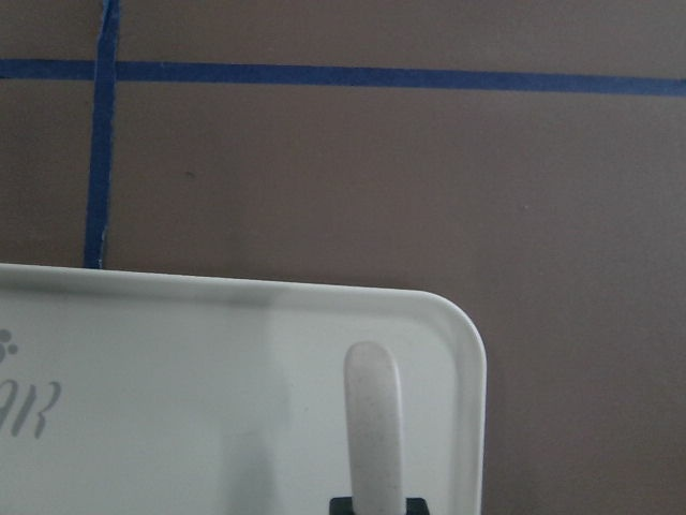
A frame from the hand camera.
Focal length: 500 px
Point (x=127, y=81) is 0.000 m above the table.
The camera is 0.235 m above the table.
